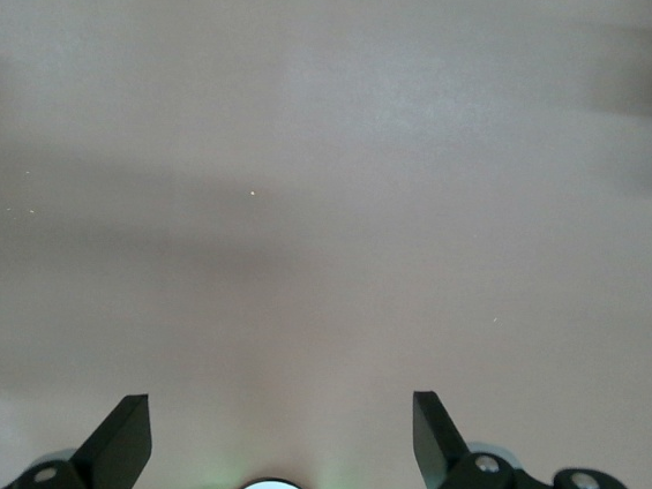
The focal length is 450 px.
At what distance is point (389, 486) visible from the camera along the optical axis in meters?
0.722

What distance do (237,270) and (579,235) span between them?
47.6 cm

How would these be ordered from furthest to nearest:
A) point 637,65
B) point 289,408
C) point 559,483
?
point 289,408 > point 637,65 > point 559,483

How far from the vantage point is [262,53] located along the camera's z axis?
1.835 feet

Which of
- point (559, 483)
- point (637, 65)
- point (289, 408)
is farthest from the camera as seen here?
point (289, 408)

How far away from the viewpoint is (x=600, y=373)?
66.8cm

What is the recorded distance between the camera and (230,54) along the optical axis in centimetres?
56.0

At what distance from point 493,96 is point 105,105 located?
505mm

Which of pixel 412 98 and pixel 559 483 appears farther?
pixel 412 98

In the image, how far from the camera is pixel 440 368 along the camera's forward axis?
2.193 ft

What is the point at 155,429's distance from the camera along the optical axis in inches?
27.51

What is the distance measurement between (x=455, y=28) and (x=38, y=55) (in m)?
0.534

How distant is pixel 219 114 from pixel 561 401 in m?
0.648

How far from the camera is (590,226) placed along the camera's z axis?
61.3 cm

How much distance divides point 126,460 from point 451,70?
56.2cm

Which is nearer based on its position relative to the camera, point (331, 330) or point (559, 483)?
point (559, 483)

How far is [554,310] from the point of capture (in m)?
0.644

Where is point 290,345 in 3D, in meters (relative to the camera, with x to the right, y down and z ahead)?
(-0.053, 0.149, 0.660)

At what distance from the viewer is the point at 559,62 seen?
56.1 cm

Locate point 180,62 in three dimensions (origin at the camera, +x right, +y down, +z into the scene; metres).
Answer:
(-0.187, -0.234, 0.562)

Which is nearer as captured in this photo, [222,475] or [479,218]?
[479,218]

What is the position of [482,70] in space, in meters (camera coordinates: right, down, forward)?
(0.198, -0.219, 0.564)

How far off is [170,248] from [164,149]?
0.138 metres
